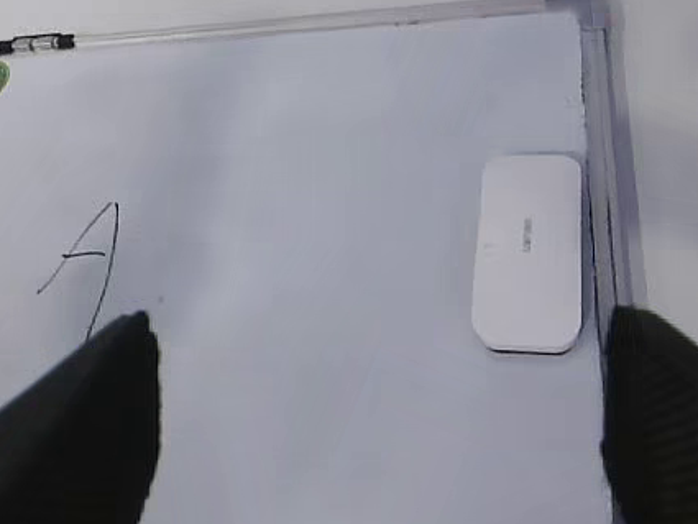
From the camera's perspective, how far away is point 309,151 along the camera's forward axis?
58.8 centimetres

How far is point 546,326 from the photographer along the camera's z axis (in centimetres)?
45.1

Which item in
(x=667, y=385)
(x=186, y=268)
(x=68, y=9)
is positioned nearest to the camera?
(x=667, y=385)

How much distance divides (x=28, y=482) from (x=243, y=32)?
624 mm

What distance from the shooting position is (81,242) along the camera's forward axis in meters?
0.597

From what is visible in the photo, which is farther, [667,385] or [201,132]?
[201,132]

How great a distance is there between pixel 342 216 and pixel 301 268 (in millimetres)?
47

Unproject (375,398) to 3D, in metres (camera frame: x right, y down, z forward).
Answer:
(0.016, 0.080, 0.483)

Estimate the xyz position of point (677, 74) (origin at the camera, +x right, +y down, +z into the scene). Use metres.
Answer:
(0.228, -0.130, 0.545)

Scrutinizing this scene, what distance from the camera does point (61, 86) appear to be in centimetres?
68.9

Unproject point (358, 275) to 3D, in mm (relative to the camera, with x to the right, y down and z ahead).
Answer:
(6, 8, 526)

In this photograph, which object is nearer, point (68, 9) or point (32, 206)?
point (32, 206)

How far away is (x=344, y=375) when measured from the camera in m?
0.494

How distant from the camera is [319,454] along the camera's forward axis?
18.70 inches

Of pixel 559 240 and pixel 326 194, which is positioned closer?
pixel 559 240

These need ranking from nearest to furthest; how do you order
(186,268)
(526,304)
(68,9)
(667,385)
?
(667,385)
(526,304)
(186,268)
(68,9)

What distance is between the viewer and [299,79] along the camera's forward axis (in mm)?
626

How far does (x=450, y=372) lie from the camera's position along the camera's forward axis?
47.9 cm

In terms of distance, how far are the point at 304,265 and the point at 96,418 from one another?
1.441 ft

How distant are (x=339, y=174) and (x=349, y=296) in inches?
3.85

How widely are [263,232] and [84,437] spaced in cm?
46.7

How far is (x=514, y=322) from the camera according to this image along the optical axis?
455 millimetres

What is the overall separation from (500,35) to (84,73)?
1.158 feet
